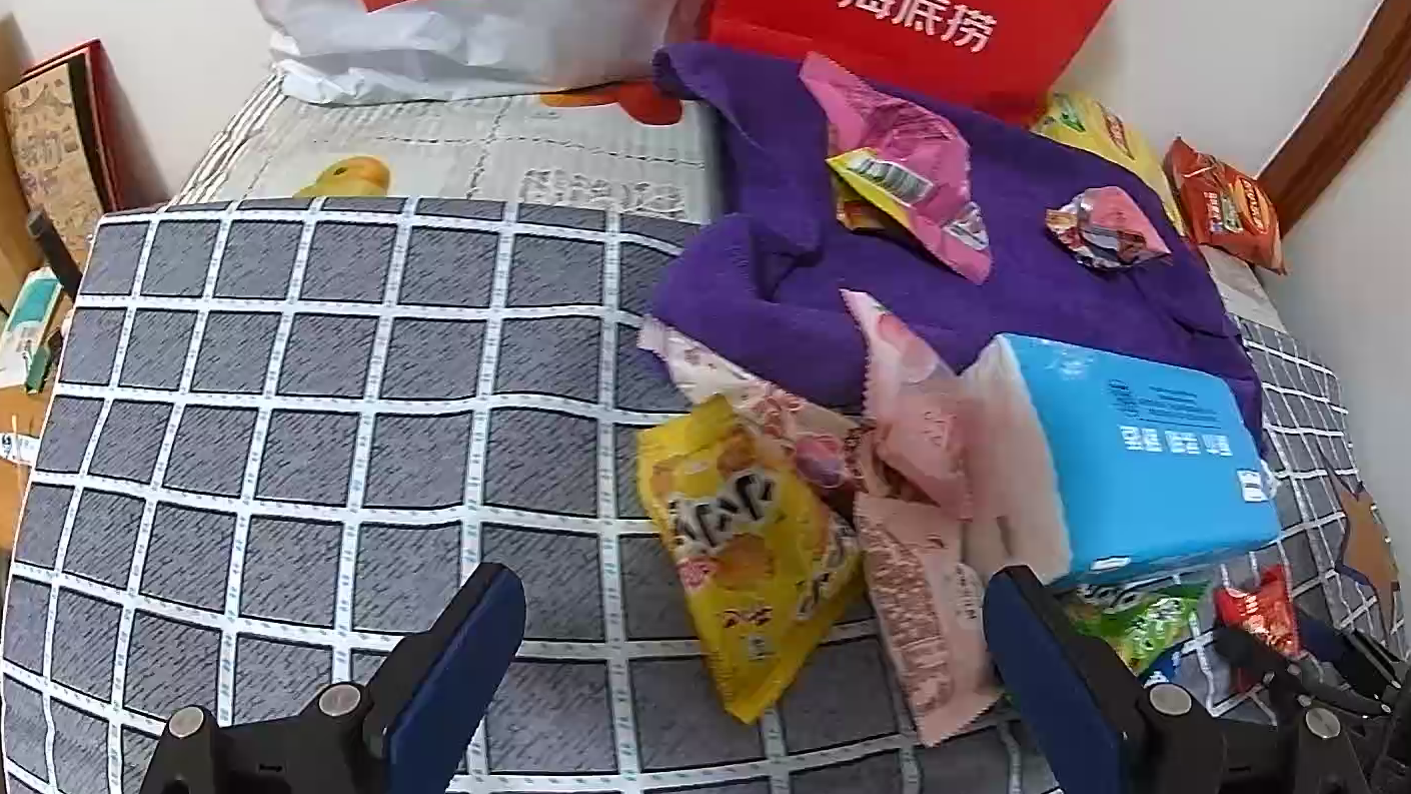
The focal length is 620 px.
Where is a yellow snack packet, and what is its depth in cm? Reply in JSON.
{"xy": [746, 548], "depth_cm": 15.2}
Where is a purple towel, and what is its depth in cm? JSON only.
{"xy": [1064, 286], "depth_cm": 32.1}
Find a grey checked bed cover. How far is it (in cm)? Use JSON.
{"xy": [293, 407], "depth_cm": 16.7}
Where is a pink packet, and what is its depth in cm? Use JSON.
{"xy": [913, 608], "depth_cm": 16.8}
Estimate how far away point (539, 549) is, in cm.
17.1
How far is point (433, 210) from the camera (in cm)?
21.3
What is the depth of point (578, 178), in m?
0.266
